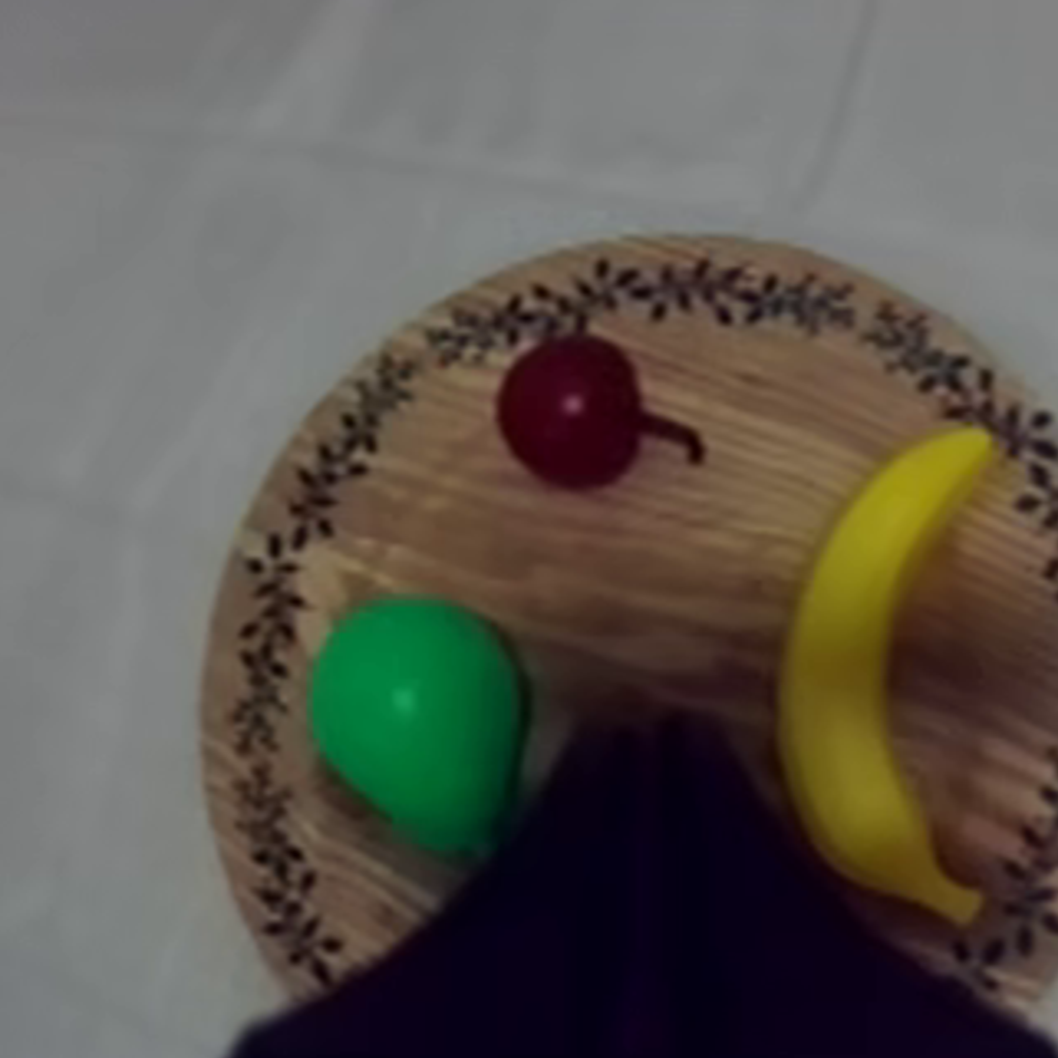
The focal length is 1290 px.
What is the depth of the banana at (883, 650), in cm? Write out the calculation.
Actual size ~ 12.5 cm
Edge pixels: (877, 892), (889, 464)
Size in pixels = sqrt((889 - 877)**2 + (892 - 464)**2) = 428 px
Depth = focal length * actual size / size in pixels = 1290 * 12.5 / 428 = 37.7 cm
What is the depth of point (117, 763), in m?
0.421
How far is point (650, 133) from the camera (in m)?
0.457
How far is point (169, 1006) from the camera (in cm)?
39.2
